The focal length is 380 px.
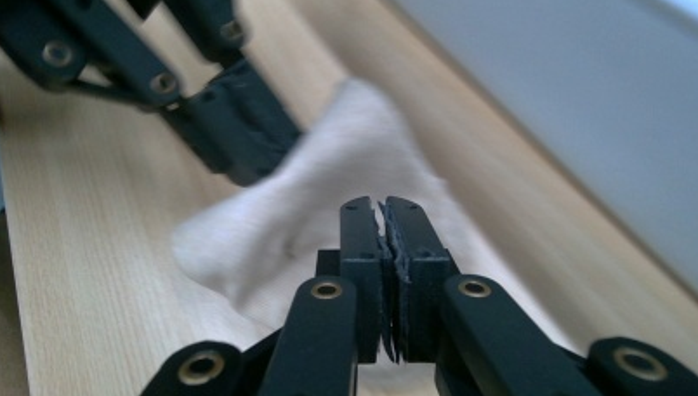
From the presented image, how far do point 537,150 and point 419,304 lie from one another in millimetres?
123

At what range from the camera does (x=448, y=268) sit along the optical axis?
0.067 m

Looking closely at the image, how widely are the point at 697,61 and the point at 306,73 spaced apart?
0.151 metres

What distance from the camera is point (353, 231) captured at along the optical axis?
0.078 m

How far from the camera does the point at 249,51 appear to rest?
0.206 metres

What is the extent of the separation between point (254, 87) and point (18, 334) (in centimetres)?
14.0

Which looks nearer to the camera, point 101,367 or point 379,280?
point 379,280

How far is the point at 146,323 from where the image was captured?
0.142m

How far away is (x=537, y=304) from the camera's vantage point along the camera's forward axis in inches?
5.29

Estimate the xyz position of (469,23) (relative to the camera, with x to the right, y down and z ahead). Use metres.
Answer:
(0.050, -0.072, 0.156)

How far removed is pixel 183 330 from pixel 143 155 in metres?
0.088

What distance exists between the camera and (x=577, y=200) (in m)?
0.151

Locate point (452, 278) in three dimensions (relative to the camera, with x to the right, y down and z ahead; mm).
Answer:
(18, 14, 67)

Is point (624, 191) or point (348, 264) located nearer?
point (348, 264)

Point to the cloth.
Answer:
[327,193]

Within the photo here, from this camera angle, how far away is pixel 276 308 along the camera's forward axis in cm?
12.3

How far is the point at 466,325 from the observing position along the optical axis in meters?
0.056

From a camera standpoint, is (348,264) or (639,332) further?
(639,332)
